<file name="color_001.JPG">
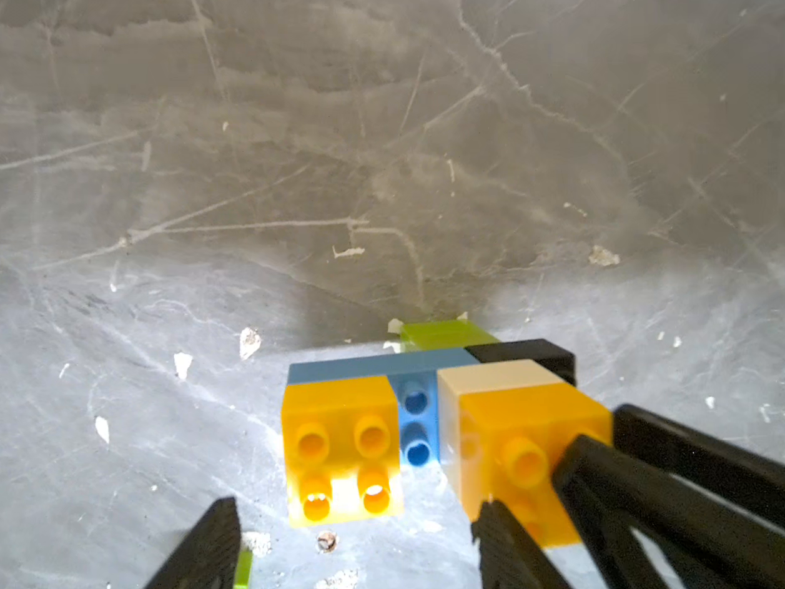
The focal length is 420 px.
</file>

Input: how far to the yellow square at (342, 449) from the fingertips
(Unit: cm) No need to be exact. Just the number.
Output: 2
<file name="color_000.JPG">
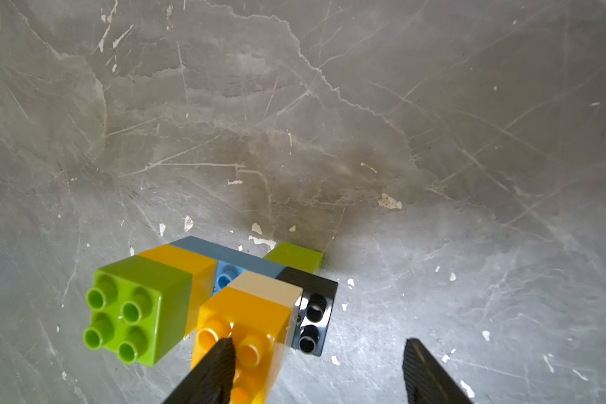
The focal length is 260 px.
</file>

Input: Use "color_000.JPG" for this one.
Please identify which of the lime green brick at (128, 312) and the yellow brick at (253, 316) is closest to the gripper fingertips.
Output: yellow brick
